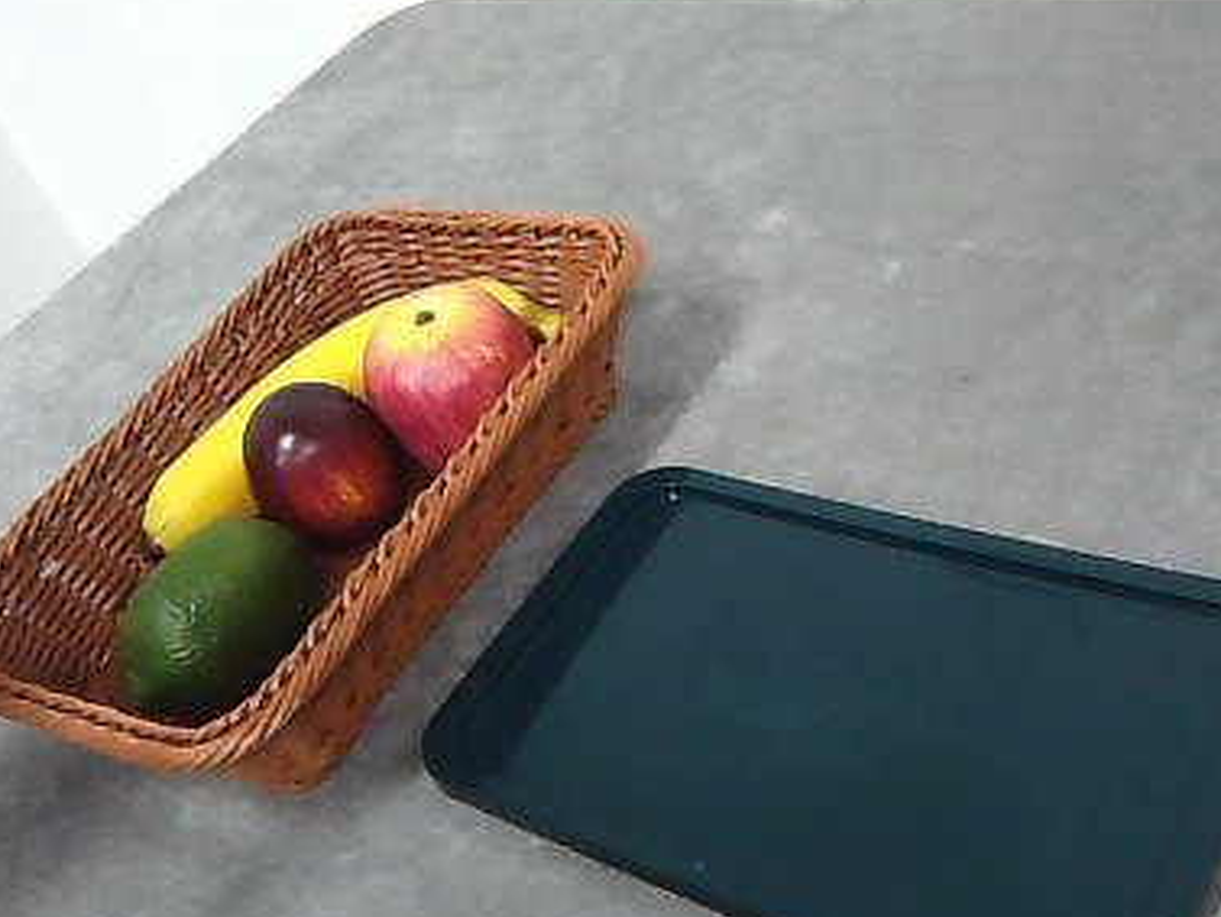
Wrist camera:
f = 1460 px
How distant is the brown wicker basket at (21, 643) from the dark tray at (957, 756)?

37.0cm

Report the longest visible dimension of the brown wicker basket.

28.9cm

Which is nearest the camera out of the brown wicker basket and the dark tray?

the dark tray

